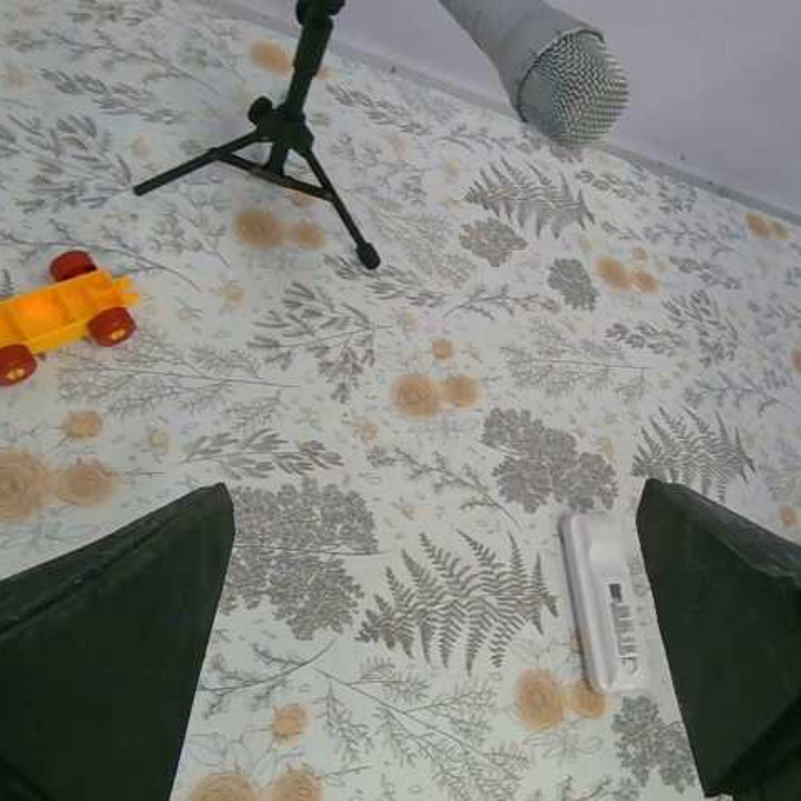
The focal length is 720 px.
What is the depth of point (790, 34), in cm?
73.5
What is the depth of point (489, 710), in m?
0.47
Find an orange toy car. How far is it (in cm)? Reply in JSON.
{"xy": [10, 329], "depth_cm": 42.7}
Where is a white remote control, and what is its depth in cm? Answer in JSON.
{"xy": [599, 583], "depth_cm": 52.9}
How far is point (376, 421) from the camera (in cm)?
53.4
